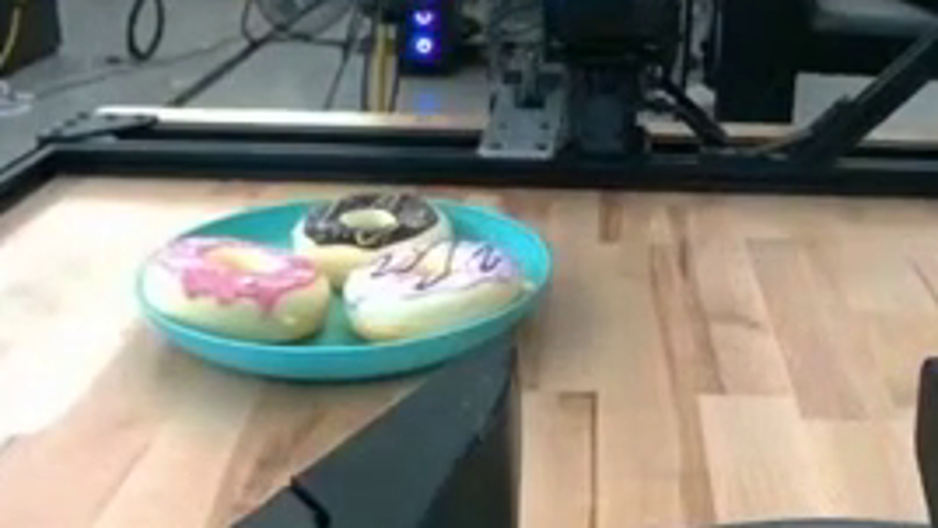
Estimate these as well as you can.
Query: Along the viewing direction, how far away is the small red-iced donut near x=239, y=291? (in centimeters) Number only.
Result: 45.4
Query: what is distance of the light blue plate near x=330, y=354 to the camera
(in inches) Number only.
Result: 17.0
